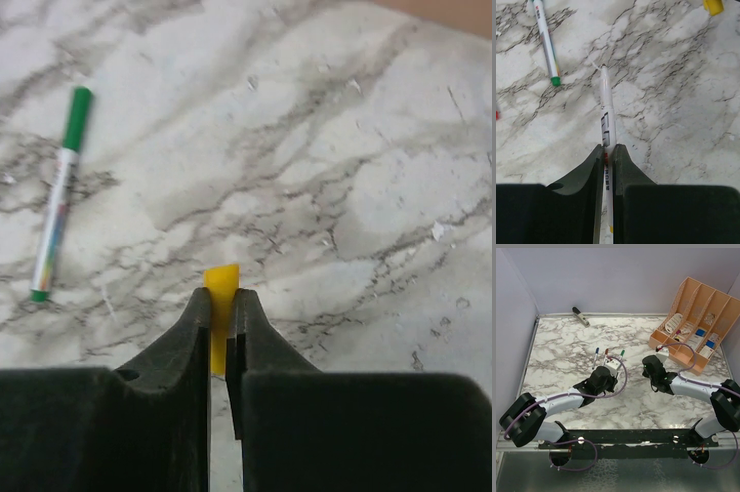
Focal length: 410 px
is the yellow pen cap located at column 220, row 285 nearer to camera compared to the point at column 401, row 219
yes
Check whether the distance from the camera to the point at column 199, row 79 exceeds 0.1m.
yes
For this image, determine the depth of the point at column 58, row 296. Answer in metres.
about 0.261m
